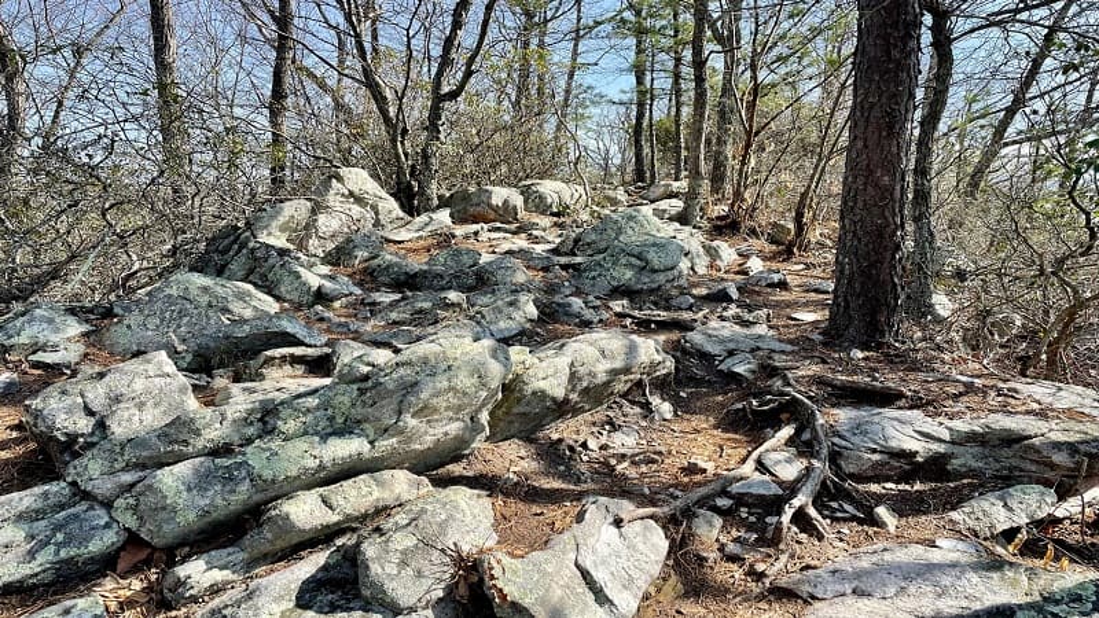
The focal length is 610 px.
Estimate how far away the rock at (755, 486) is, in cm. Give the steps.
Edges: (726, 488), (783, 491)
True size ~ 29.0 cm
Size in the image = sqrt((783 - 726)**2 + (491 - 488)**2) = 57 px
Depth = focal length * true size / size in the image = 610 * 29.0 / 57 = 310.4 cm
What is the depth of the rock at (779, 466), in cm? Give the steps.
Edges: (759, 465), (805, 465)
True size ~ 25.2 cm
Size in the image = 805 - 759 = 46 px
Depth = focal length * true size / size in the image = 610 * 25.2 / 46 = 334.2 cm
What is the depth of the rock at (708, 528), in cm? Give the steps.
Edges: (690, 521), (720, 531)
True size ~ 15.0 cm
Size in the image = sqrt((720 - 690)**2 + (531 - 521)**2) = 32 px
Depth = focal length * true size / size in the image = 610 * 15.0 / 32 = 285.9 cm
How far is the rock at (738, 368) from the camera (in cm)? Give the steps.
Edges: (719, 363), (757, 375)
True size ~ 29.7 cm
Size in the image = sqrt((757 - 719)**2 + (375 - 363)**2) = 40 px
Depth = focal length * true size / size in the image = 610 * 29.7 / 40 = 452.9 cm
